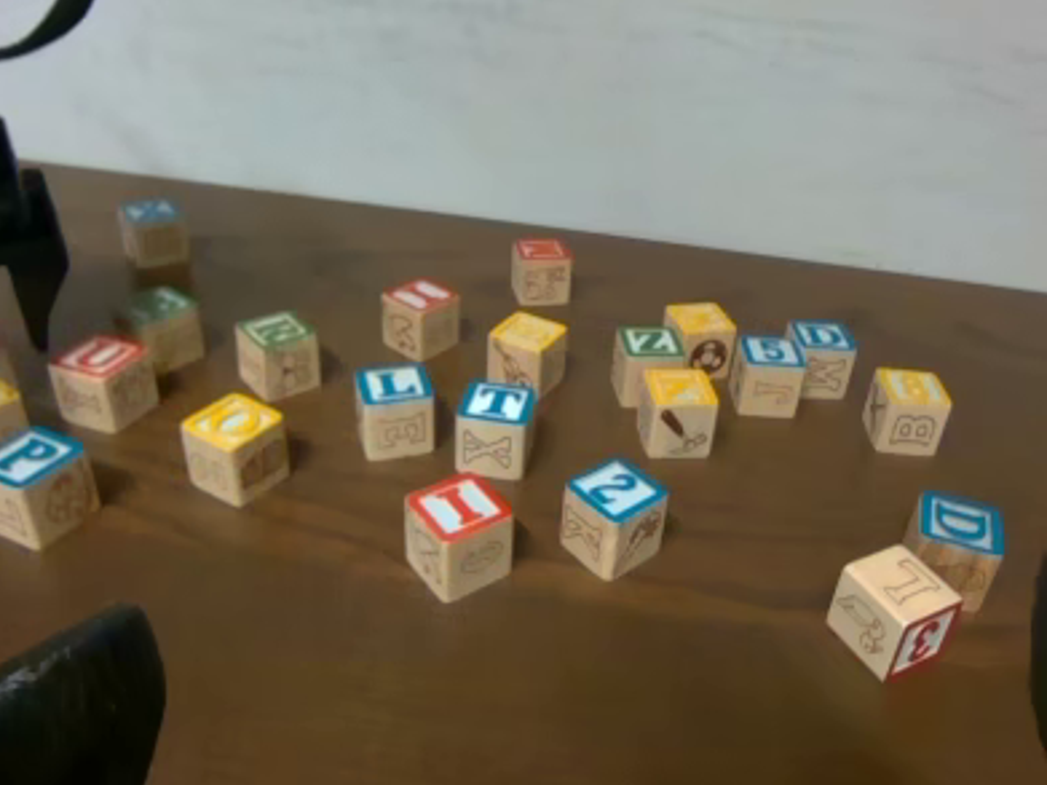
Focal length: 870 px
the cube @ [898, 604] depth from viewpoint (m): 0.297
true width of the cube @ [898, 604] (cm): 4.5
